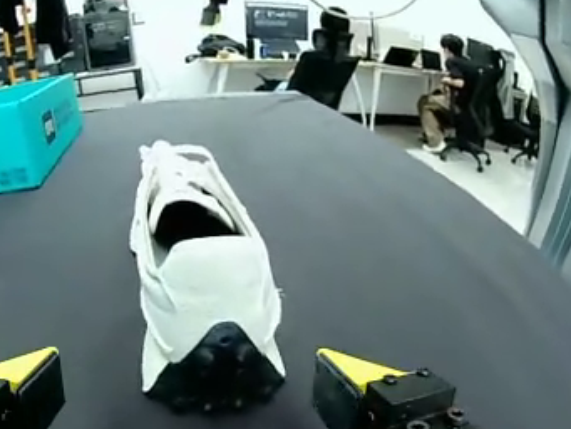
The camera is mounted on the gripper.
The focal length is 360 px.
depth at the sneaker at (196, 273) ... 153 millimetres
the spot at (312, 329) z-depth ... 266 millimetres
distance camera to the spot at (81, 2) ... 2169 millimetres
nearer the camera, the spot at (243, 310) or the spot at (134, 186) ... the spot at (243, 310)
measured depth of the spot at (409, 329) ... 274 millimetres
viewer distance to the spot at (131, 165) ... 527 millimetres
